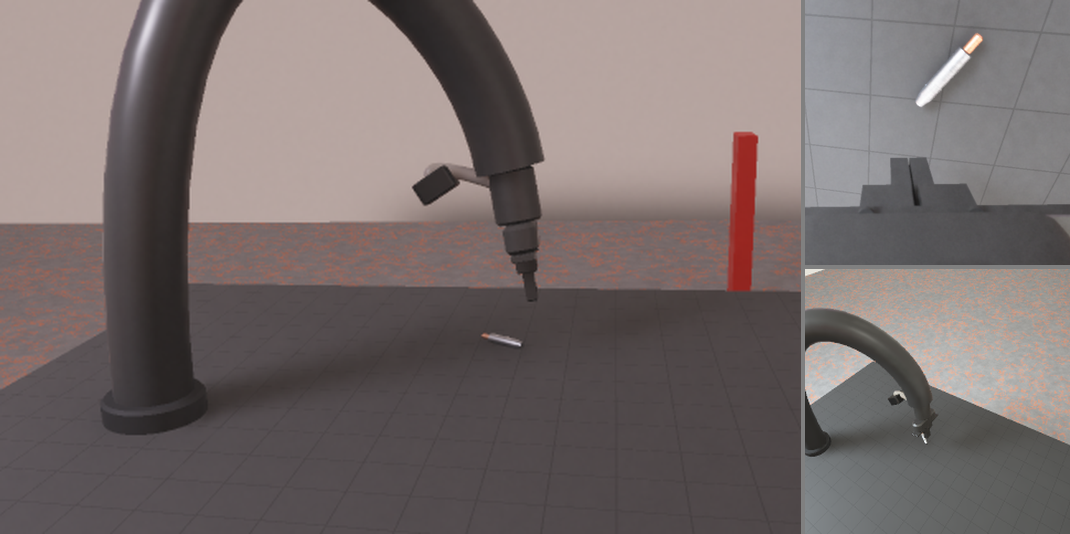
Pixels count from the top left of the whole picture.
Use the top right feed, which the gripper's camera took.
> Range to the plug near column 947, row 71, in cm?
15.4 centimetres or so.
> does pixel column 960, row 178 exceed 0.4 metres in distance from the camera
No
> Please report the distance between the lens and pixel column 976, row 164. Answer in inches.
The camera is 7.9 inches from pixel column 976, row 164.
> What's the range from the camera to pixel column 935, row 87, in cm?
15.8 centimetres, roughly.
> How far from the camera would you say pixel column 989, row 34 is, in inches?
I'd say 6.1 inches.
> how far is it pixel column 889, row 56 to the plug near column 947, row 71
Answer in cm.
Somewhere around 3.6 centimetres.
